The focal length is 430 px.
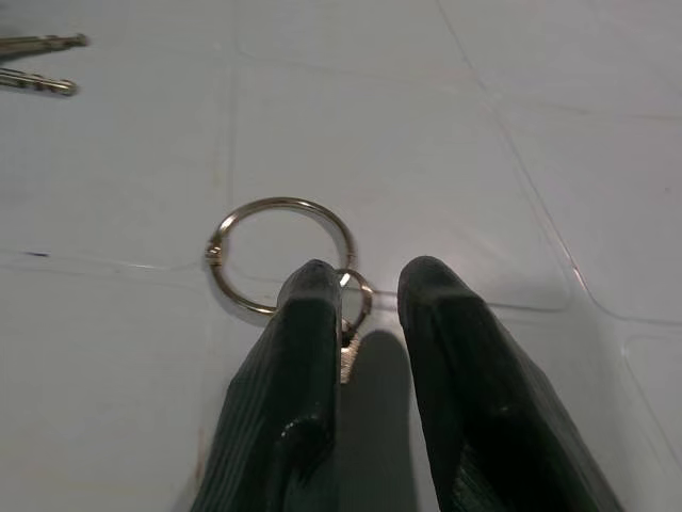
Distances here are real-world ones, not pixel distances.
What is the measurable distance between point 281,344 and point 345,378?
1.67 inches

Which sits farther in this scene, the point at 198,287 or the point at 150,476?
the point at 198,287

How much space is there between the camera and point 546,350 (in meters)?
0.117

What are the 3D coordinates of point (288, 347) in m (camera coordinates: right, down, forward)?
(-0.008, 0.015, 0.066)

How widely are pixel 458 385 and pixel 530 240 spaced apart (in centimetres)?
9.5

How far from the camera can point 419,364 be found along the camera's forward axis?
7.9 centimetres

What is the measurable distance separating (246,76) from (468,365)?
5.86 inches

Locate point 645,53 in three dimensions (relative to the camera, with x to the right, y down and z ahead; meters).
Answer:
(0.176, -0.114, 0.247)

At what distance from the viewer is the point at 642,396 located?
113 millimetres

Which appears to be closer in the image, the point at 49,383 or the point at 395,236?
the point at 49,383

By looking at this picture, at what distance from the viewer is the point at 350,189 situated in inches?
5.60

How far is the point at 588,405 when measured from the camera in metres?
0.109

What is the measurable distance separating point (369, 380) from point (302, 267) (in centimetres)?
3.5

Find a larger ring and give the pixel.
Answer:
(282, 251)

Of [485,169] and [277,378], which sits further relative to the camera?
[485,169]

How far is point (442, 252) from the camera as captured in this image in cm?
13.3

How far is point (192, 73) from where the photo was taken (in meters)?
0.167

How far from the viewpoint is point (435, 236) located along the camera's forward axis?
0.447 ft
